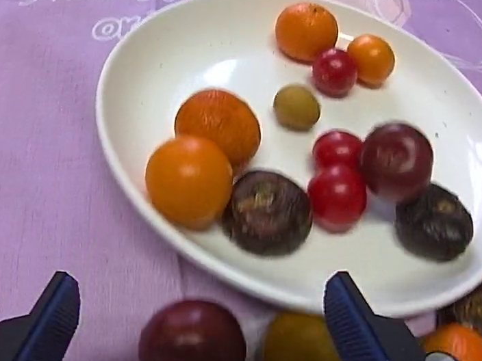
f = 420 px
If a box is put right beside the small yellow-green fruit at (295, 109) on its left-hand side in the picture, is it horizontally closer to the dark red plum than the small yellow-green fruit at (295, 109) is?
No
If the dark red plum were moved halfway toward the small yellow-green fruit at (295, 109), would it then be left of the small yellow-green fruit at (295, 109) in the camera's view?
No
To keep the part of the white plate at (137, 79) in the shot while discarding one half, left or right, which half goes?
Right
